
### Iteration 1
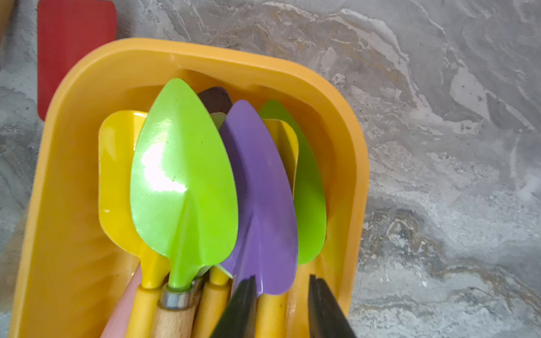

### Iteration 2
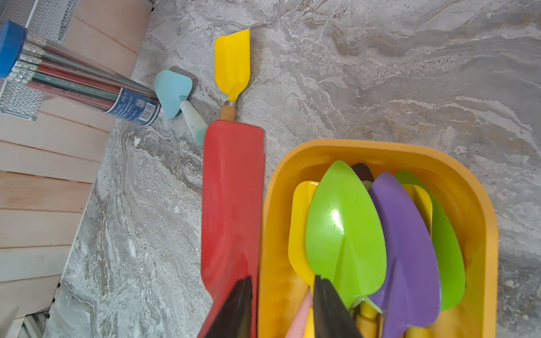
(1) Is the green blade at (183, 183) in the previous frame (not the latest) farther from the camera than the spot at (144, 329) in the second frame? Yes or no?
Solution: no
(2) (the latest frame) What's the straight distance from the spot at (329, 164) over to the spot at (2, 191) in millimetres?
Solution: 621 mm
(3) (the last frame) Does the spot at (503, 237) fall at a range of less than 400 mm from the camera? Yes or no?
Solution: yes
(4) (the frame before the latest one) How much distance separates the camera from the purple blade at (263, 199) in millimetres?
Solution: 130 mm
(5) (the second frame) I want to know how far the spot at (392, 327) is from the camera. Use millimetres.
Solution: 183 mm
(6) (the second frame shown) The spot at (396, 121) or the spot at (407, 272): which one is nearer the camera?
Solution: the spot at (407, 272)
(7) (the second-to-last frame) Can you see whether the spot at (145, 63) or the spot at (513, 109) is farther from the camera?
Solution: the spot at (513, 109)
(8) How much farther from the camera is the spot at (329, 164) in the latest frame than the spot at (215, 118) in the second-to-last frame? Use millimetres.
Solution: 98 mm
